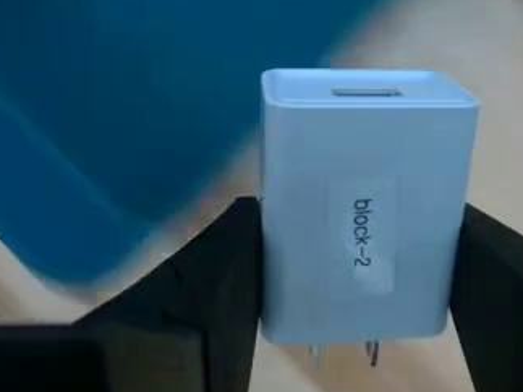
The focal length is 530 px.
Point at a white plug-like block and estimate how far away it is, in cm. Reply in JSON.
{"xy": [365, 188], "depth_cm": 8.8}
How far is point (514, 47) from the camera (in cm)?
21.9
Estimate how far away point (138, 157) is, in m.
0.21
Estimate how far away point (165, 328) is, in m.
0.06
